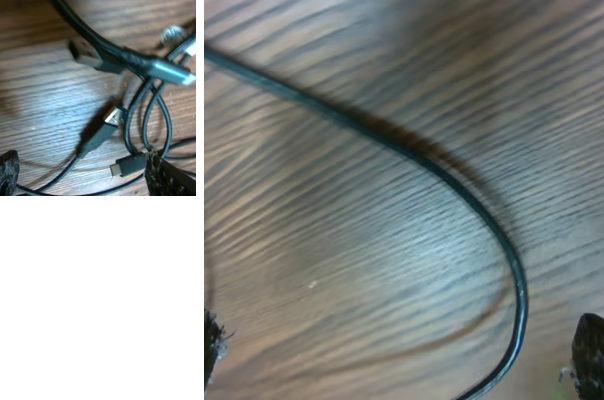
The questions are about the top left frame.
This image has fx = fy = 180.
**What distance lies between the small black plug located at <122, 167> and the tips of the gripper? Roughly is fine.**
6 cm

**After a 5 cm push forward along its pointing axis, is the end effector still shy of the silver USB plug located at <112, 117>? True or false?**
false

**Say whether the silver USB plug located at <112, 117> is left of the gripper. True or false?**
false

